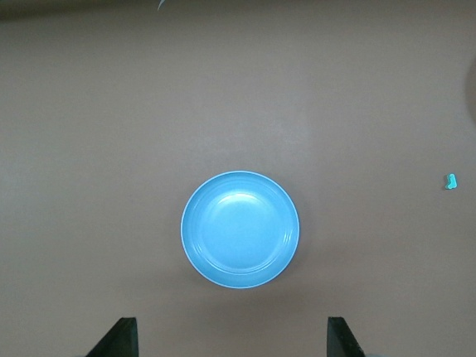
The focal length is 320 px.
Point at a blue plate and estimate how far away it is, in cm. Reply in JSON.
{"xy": [239, 221], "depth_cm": 55.4}
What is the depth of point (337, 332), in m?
0.133
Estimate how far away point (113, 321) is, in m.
0.564
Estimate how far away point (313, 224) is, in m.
0.563
